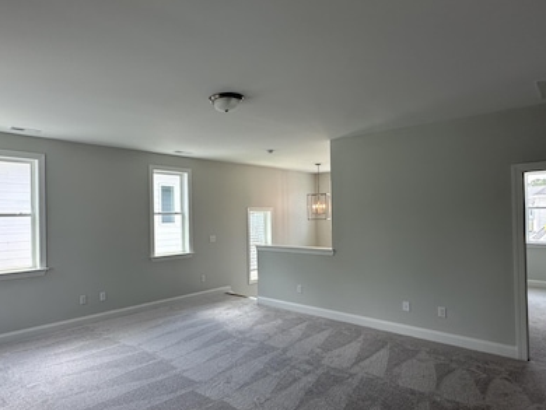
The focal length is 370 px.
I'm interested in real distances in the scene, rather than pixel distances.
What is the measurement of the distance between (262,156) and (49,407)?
5015 millimetres

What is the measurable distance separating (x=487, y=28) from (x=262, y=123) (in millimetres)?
2397

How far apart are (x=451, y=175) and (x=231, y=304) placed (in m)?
3.66

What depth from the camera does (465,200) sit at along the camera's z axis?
4484mm

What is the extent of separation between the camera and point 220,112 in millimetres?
3797

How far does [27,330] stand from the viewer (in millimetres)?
4117

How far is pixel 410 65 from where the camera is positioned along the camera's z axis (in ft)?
9.44

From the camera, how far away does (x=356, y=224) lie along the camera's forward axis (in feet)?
17.1

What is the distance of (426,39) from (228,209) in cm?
522

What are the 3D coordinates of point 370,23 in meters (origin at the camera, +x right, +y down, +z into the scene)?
(0.51, -1.00, 2.21)

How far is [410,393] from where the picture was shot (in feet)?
10.6

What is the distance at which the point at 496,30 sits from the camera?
241 centimetres

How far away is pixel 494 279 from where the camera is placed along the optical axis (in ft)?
14.1

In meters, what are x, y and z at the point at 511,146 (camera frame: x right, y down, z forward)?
(2.32, -0.58, 4.25)

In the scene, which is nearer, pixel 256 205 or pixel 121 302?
pixel 121 302

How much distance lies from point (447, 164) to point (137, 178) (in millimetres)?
4152

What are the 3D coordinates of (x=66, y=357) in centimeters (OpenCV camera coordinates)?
(-220, 163, 360)

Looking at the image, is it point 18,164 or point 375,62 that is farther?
point 18,164

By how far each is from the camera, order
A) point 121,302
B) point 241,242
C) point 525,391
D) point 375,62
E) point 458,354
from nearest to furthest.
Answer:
point 375,62, point 525,391, point 458,354, point 121,302, point 241,242

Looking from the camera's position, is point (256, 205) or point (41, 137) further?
point (256, 205)

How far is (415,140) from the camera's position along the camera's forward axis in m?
4.79

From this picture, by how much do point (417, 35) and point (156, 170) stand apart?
4484 millimetres

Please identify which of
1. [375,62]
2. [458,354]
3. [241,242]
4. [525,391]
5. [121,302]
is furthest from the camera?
[241,242]
